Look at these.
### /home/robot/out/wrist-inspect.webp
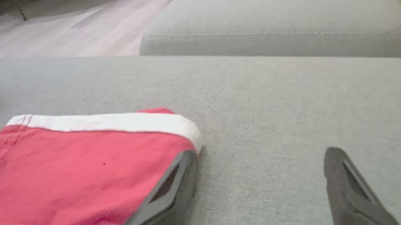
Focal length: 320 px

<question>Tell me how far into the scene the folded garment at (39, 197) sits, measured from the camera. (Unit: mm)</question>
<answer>~207 mm.</answer>
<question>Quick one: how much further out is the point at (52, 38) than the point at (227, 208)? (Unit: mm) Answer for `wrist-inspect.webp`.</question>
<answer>~1640 mm.</answer>
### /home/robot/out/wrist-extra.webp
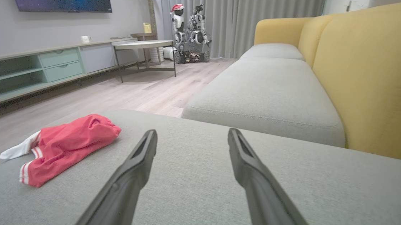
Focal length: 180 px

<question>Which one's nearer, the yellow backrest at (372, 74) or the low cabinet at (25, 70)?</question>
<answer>The yellow backrest.</answer>
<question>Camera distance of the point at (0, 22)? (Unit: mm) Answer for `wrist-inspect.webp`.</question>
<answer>~2311 mm.</answer>
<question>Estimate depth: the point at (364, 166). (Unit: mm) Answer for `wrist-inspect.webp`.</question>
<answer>~217 mm.</answer>
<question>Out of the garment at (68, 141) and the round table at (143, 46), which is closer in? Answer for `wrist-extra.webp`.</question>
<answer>The garment.</answer>
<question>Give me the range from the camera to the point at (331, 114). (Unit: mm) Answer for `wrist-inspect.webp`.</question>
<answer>~273 mm.</answer>
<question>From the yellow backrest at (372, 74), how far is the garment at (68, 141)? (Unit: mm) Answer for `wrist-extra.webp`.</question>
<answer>~781 mm.</answer>
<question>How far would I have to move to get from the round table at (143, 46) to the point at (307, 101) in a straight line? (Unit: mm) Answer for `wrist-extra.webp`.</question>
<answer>~1942 mm.</answer>
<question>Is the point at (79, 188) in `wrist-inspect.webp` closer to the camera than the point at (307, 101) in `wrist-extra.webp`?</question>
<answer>Yes.</answer>
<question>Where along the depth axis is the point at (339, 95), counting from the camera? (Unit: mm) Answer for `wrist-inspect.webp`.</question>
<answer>~297 mm.</answer>
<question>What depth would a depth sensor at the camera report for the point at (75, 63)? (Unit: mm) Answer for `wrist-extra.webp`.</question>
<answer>~1981 mm.</answer>
